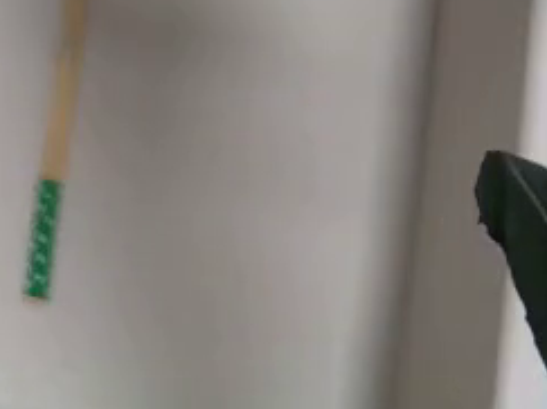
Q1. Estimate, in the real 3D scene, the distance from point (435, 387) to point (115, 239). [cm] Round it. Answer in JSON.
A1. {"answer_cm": 19}

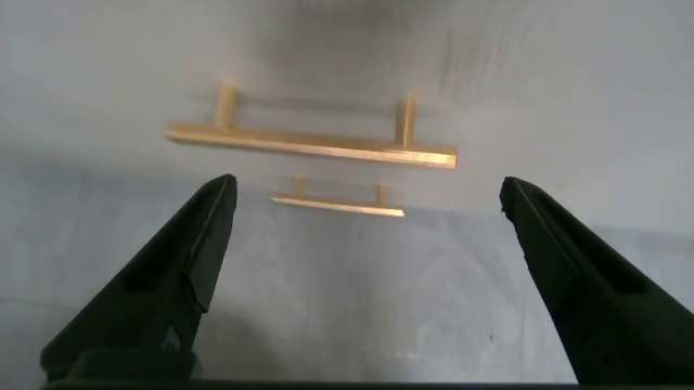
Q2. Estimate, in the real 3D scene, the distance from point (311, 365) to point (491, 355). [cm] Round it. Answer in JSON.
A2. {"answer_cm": 27}

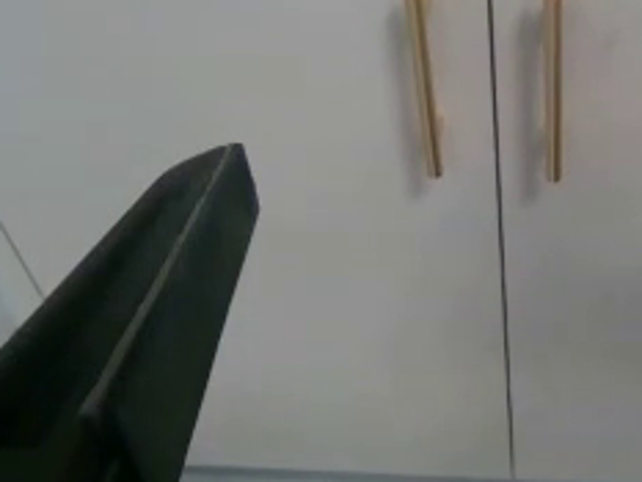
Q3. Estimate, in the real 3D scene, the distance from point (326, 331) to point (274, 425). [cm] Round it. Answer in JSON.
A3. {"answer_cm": 16}

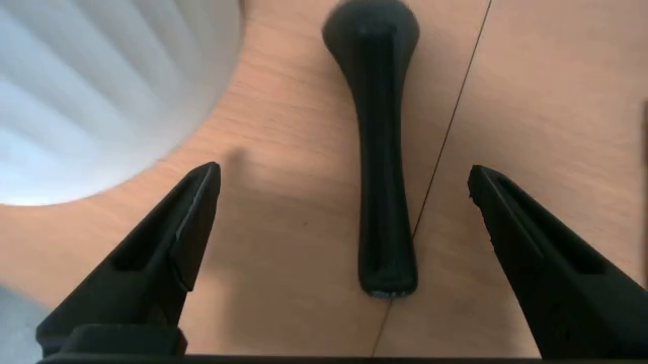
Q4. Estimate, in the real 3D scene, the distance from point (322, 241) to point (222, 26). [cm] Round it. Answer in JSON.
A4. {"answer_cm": 11}

